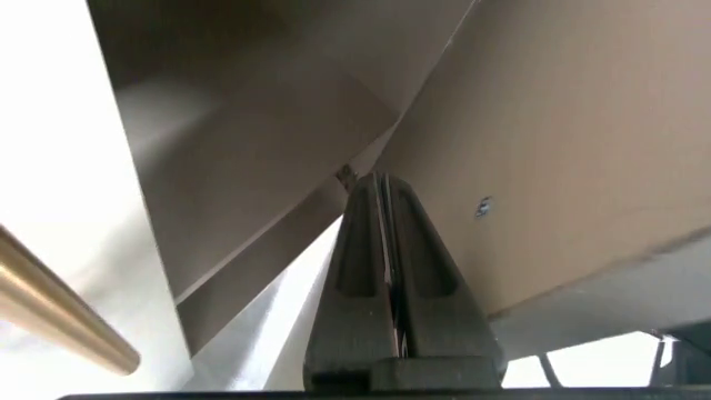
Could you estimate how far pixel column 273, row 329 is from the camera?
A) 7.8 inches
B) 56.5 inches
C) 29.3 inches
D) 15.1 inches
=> C)
